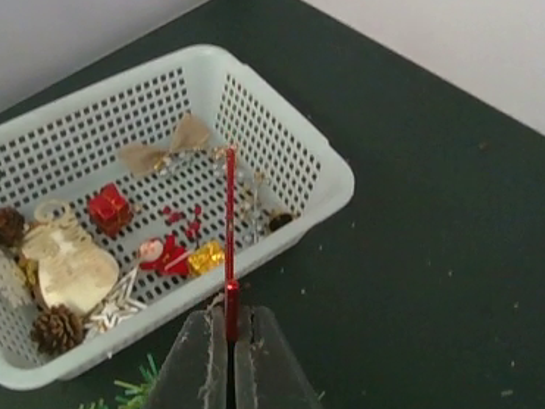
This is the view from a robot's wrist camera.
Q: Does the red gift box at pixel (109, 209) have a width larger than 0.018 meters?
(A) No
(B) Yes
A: (B) Yes
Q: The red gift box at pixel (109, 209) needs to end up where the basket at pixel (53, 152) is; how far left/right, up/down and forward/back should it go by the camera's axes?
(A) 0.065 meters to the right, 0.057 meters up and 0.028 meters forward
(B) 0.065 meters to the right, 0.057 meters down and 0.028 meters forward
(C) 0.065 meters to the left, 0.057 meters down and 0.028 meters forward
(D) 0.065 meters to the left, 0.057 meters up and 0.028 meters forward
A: (D) 0.065 meters to the left, 0.057 meters up and 0.028 meters forward
